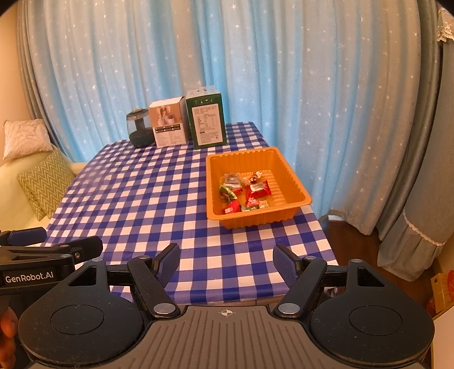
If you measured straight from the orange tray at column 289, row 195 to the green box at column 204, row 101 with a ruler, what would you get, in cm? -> 44.2 centimeters
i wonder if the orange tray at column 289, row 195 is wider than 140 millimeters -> yes
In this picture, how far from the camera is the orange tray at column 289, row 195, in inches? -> 19.6 inches
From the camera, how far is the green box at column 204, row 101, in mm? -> 688 millimeters
